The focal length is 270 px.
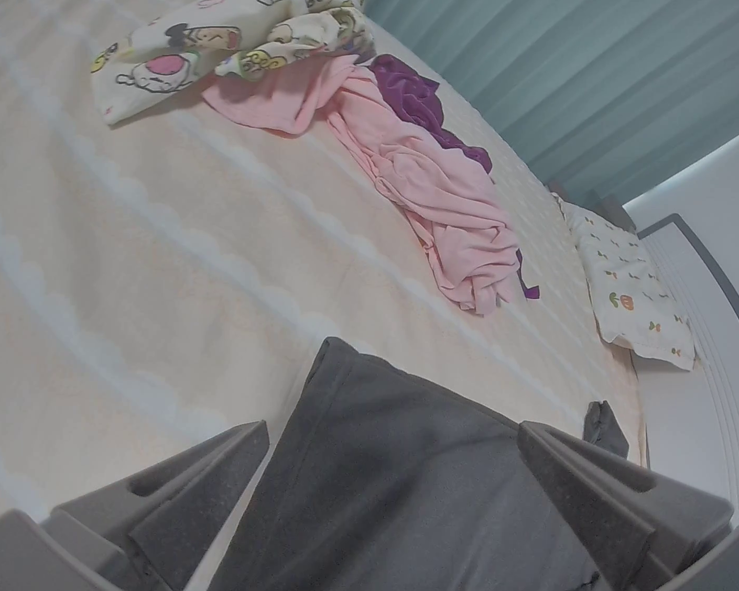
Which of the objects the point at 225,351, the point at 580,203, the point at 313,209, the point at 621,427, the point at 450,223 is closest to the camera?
the point at 225,351

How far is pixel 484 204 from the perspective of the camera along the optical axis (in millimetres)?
229

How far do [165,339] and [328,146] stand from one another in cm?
21.5

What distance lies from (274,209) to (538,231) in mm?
577

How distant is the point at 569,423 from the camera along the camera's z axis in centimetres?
29.0

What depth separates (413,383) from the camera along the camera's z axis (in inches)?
6.58

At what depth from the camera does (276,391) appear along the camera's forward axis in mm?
132

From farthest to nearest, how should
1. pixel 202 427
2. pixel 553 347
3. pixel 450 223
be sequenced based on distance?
1. pixel 553 347
2. pixel 450 223
3. pixel 202 427

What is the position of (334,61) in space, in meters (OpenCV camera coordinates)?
(-0.039, -0.236, 0.223)

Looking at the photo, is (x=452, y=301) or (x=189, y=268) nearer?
(x=189, y=268)

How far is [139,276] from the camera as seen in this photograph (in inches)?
4.53

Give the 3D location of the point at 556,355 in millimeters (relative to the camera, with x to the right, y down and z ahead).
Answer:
(269, 87, 336)

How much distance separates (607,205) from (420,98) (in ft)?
4.621

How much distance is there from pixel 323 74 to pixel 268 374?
0.890ft

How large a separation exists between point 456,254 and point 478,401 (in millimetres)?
129

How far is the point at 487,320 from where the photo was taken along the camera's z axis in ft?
0.876

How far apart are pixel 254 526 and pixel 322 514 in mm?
33

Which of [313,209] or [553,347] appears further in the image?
[553,347]

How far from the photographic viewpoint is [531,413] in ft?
0.810

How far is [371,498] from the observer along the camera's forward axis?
0.124m

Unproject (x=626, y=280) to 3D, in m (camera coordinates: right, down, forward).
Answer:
(0.746, -0.046, 0.594)

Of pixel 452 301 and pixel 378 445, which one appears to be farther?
pixel 452 301

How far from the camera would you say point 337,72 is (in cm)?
22.7
